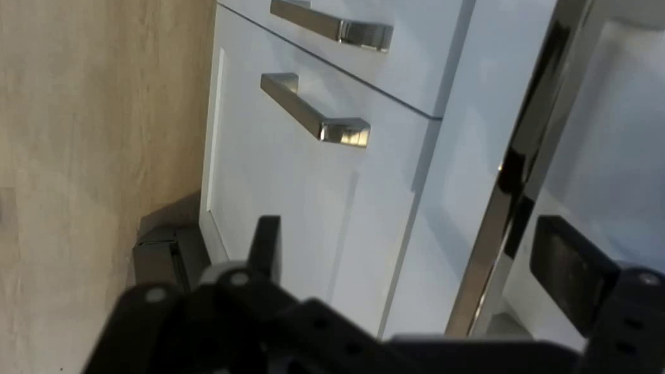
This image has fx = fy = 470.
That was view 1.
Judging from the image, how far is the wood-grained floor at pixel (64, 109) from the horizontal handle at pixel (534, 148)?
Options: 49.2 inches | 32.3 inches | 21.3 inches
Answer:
32.3 inches
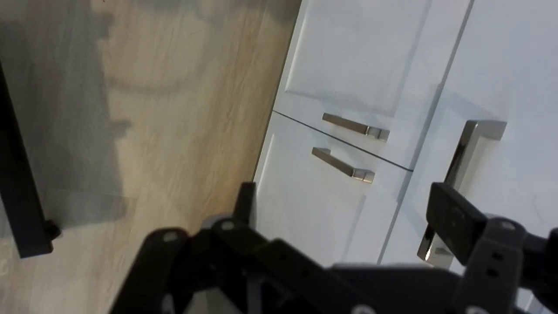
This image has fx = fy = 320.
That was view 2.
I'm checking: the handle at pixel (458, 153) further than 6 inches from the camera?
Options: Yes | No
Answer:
Yes
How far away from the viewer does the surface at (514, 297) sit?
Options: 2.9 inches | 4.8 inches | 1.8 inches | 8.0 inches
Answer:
2.9 inches
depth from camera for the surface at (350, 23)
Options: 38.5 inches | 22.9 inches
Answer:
22.9 inches
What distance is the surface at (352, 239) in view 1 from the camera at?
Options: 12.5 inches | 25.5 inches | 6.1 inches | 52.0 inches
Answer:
12.5 inches
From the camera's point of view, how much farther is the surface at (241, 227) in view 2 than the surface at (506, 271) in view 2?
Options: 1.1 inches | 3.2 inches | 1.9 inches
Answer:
1.1 inches
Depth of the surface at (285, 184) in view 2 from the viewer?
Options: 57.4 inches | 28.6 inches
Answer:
28.6 inches
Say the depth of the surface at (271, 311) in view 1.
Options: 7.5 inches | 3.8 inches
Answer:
3.8 inches
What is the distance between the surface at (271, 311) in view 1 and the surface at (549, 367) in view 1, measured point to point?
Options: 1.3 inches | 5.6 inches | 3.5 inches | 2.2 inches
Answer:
2.2 inches
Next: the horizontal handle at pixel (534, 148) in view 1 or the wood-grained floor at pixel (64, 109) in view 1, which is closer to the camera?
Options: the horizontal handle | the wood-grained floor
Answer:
the horizontal handle
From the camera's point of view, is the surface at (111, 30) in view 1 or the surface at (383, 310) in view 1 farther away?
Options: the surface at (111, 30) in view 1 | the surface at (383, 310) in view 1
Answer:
the surface at (111, 30) in view 1
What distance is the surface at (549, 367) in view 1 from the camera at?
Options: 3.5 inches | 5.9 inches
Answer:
3.5 inches
